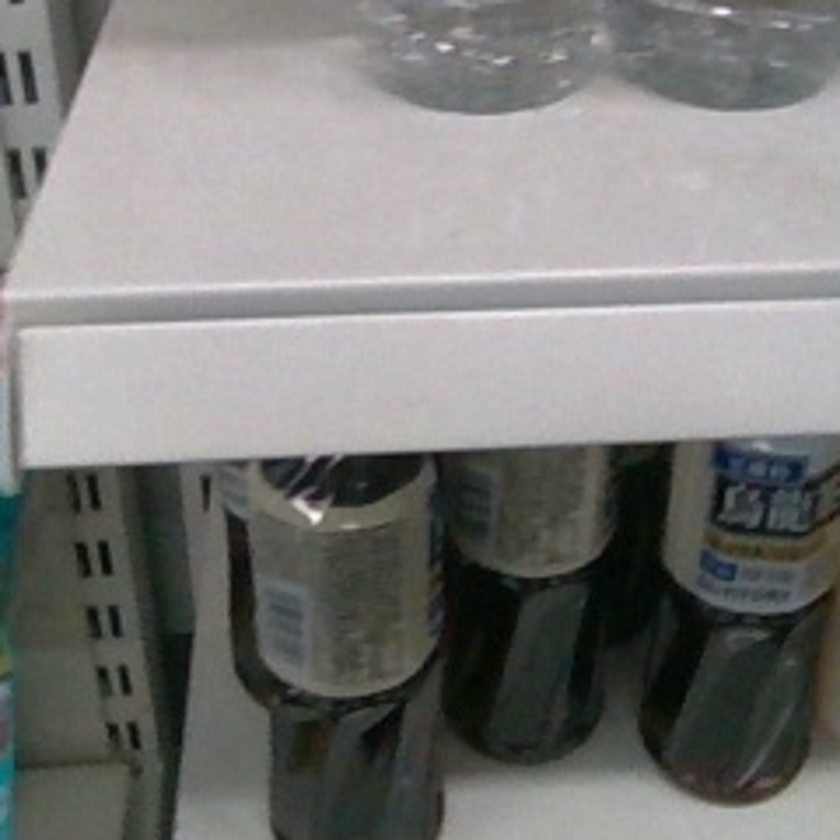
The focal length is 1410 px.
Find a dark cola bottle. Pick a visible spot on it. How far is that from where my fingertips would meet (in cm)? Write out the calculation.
Where the fingertips would meet: pixel (526, 554), depth ≈ 10.0 cm
Dark cola bottle: pixel (754, 505), depth ≈ 45.2 cm
Ahead = object depth − fingertip depth = 45.2 − 10.0 = 35.2 cm
Right of the fingertips ≈ 10.4 cm
Down from the fingertips ≈ 6.4 cm
Distance = √(ahead² + right² + down²) = √(35.2² + 10.4² + 6.4²) = 37.3 cm
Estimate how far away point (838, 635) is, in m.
0.520
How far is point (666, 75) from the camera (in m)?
0.364
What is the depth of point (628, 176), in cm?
32.9
